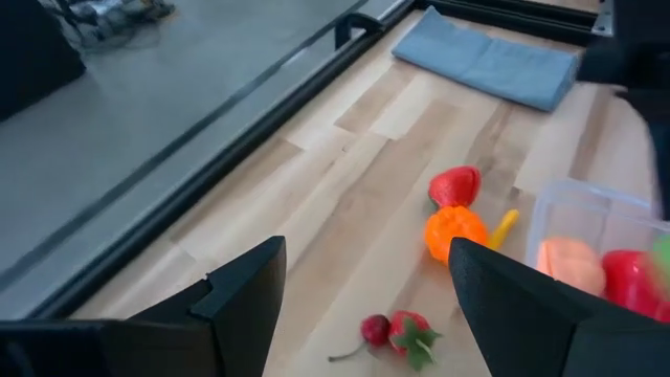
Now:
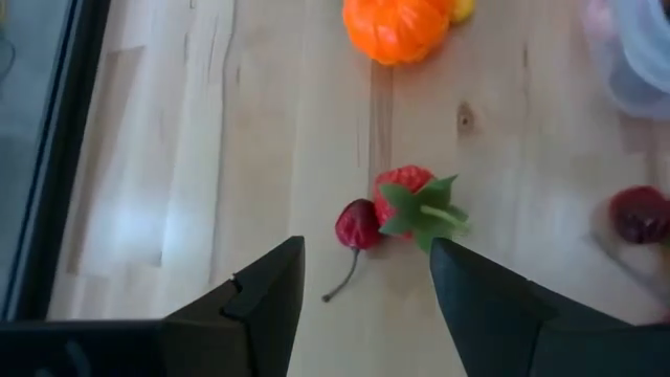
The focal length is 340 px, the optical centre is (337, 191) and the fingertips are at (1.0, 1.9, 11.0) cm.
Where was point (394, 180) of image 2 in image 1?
[412, 318]
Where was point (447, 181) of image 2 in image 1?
[436, 335]
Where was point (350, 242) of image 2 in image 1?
[367, 334]
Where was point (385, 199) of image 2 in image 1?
[401, 324]
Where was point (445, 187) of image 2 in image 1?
[433, 337]
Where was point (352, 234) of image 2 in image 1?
[371, 331]
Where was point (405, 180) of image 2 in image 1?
[417, 321]
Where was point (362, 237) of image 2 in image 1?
[376, 336]
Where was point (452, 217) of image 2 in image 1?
[432, 355]
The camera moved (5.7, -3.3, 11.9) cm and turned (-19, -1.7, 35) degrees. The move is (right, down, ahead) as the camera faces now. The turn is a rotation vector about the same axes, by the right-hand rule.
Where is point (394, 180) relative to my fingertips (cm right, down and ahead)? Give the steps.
Match in image 1: (412, 318)
Lens distortion: small
Corrected for the turn = (412, 318) rotated by (19, 1.7, -35) degrees = (444, 141)
Parallax in x = 444 − 394 = 50 px
Pixels from centre = 444 − 337 = 107 px
Depth = (focal length × move right − pixels from centre × move ahead) / parallax = (340 × 5.7 − 107 × 11.9) / 50 = (1938 − 1273.3) / 50 = 664.7 / 50 = 13.3 cm
Right of the camera = (x − centre x) × depth / focal length = (394 − 337) × 13.3 / 340 = 2.2 cm
Down from the camera = (y − centre y) × depth / focal length = (180 − 191) × 13.3 / 340 = -0.4 cm
From the fingertips = (right, down, depth) − fingertips = (2.2, -0.4, 13.3) − (1.0, 1.9, 11.0) = (1.2, -2.3, 2.3) cm
Between the fingers? no
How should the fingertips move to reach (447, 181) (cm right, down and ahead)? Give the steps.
Match in image 1: (436, 335)
Lens distortion: small
Corrected for the turn = (436, 335) rotated by (19, 1.7, -35) degrees = (471, 141)
Parallax in y = 141 − 181 = -40 px
Pixels from centre = 141 − 191 = -50 px
Depth = (focal length × move down − pixels from centre × move ahead) / parallax = (340 × (-3.3) − (-50) × 11.9) / (-40) = (-1122 − (-595)) / (-40) = -527 / (-40) = 13.2 cm
Right of the camera = (x − centre x) × depth / focal length = (447 − 337) × 13.2 / 340 = 4.3 cm
Down from the camera = (y − centre y) × depth / focal length = (181 − 191) × 13.2 / 340 = -0.4 cm
From the fingertips = (right, down, depth) − fingertips = (4.3, -0.4, 13.2) − (1.0, 1.9, 11.0) = (3.3, -2.3, 2.2) cm
Between the fingers? no
